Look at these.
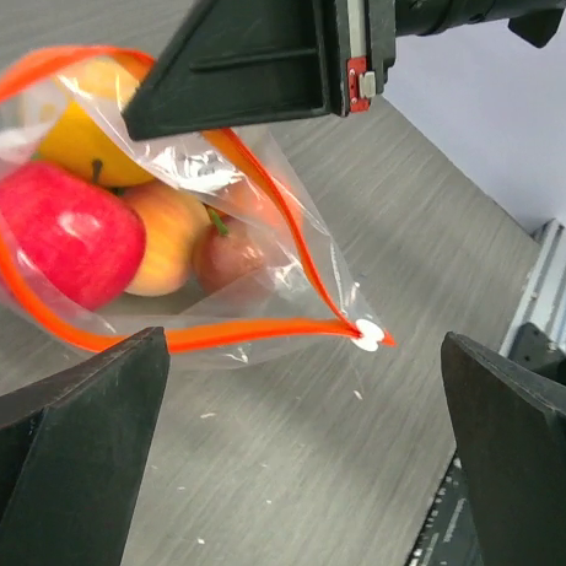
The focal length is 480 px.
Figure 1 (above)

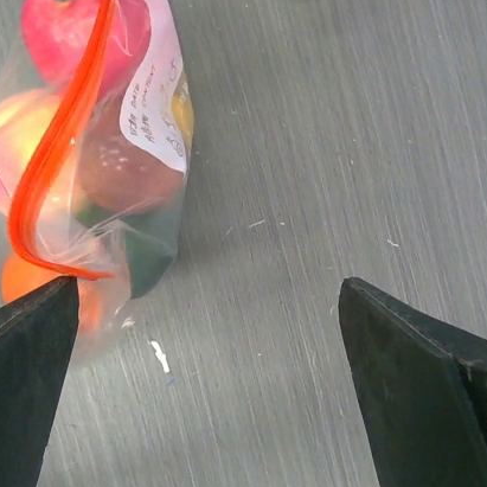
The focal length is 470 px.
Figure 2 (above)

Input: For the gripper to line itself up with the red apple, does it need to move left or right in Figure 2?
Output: left
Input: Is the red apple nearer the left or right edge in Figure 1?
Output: left
